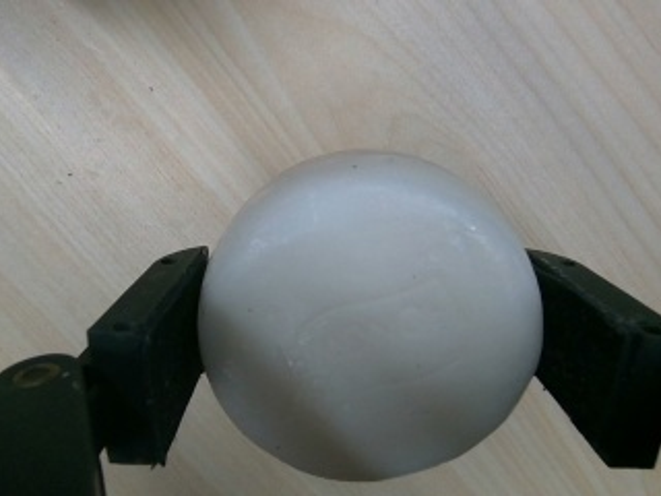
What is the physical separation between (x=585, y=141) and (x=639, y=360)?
12.3cm

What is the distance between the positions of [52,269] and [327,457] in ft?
0.461

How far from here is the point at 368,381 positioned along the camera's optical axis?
7.1 centimetres

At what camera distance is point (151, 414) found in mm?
66

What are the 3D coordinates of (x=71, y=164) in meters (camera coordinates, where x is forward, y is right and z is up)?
(0.159, -0.094, 0.030)

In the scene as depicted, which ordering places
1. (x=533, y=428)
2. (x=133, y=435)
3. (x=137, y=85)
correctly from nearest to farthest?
(x=133, y=435), (x=137, y=85), (x=533, y=428)

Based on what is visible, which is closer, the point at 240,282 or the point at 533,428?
the point at 240,282

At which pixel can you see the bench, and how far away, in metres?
[40, 156], 0.159 metres

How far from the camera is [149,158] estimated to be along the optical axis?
0.160 metres

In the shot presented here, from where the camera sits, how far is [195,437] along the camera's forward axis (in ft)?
0.588

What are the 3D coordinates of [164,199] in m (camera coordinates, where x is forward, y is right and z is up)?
(0.163, -0.061, 0.018)

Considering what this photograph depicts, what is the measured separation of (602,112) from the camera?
162mm

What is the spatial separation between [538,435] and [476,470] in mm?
29

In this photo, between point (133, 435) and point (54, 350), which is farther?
point (54, 350)

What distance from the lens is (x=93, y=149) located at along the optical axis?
0.521 ft

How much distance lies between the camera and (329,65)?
15.6 centimetres

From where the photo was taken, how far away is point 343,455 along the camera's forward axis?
75mm

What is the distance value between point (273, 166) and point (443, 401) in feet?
0.366

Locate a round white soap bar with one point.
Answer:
(370, 315)
